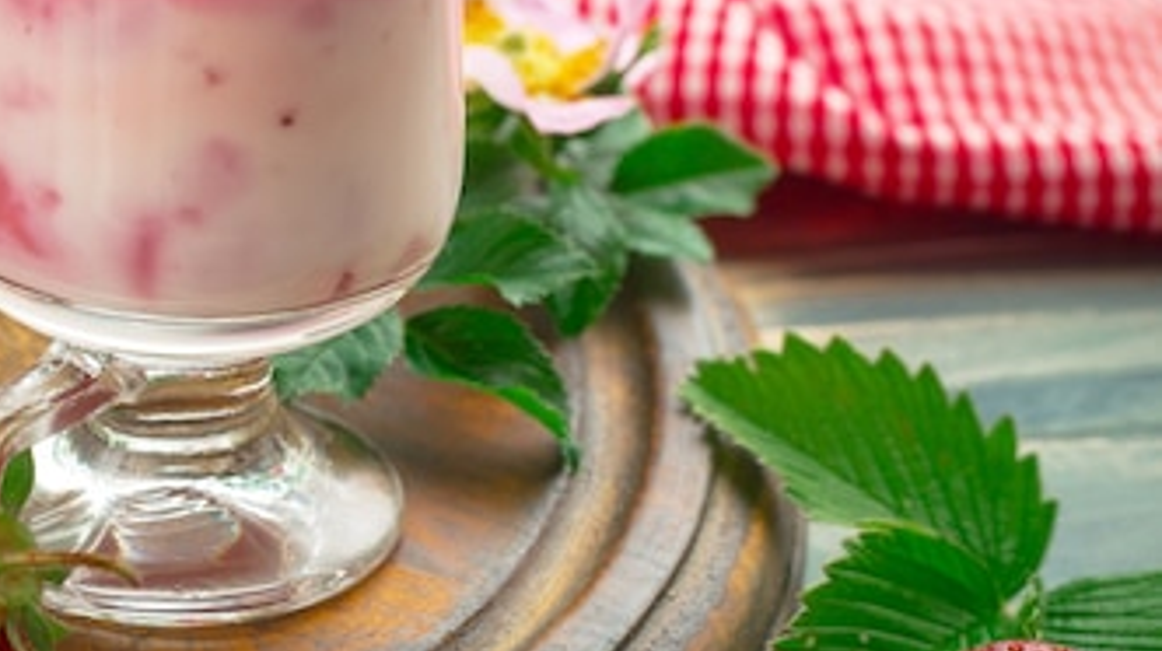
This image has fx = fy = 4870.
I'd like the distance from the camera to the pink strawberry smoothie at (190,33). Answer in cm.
Approx. 59.0 centimetres
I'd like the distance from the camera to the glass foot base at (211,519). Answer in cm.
Approx. 64.5 centimetres
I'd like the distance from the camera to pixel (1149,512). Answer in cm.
Approx. 68.6 centimetres
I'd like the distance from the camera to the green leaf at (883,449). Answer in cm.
Approx. 64.9 centimetres
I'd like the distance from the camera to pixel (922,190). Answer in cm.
Approx. 76.1 centimetres
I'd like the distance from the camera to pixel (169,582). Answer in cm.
Approx. 63.3 centimetres
